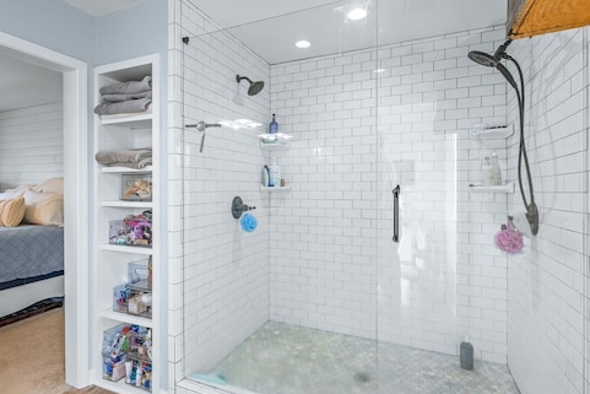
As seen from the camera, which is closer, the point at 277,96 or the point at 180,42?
the point at 180,42

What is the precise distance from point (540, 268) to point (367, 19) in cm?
171

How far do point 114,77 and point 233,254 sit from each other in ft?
4.97

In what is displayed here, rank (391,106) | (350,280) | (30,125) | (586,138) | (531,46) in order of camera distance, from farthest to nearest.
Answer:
(30,125)
(350,280)
(391,106)
(531,46)
(586,138)

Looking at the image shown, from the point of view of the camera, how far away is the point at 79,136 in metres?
2.14

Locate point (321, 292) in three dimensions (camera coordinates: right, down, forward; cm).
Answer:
(21, 77, 277)

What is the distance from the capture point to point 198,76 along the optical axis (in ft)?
7.26

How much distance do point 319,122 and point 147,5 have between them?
4.67 ft

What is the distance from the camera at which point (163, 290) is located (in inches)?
81.1

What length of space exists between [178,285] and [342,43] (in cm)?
200

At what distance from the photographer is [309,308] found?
111 inches

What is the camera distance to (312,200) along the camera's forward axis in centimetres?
277

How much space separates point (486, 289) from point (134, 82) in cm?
248

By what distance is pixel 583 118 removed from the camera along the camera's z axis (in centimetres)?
141

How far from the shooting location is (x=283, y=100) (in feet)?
9.16

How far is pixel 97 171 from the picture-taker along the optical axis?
2181mm

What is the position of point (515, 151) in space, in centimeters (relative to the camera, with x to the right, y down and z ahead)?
(116, -24, 192)

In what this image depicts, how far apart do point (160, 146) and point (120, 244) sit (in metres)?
0.73

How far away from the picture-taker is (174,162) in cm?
203

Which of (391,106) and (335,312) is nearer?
(391,106)

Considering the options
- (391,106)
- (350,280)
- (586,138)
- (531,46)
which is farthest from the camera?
(350,280)

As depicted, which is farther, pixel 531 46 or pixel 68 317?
pixel 68 317

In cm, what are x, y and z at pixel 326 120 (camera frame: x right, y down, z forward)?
(24, -60, 272)
